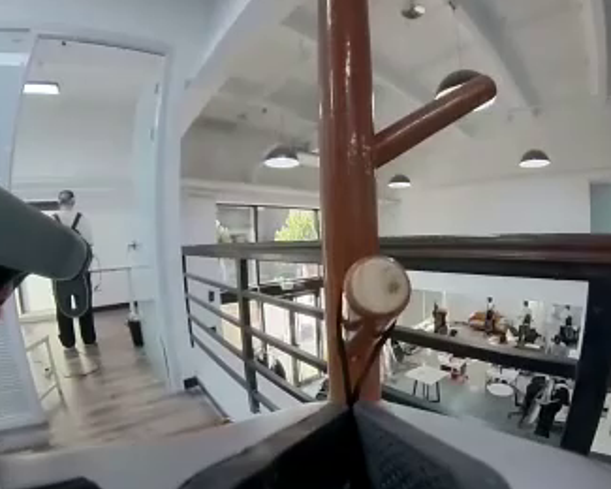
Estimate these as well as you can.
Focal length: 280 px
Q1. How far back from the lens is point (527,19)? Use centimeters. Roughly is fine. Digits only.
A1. 237

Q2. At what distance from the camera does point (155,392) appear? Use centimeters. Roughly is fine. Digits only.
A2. 187

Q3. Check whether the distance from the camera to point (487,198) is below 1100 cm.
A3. yep

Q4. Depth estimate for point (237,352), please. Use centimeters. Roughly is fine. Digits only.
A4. 154

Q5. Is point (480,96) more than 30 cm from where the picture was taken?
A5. nope

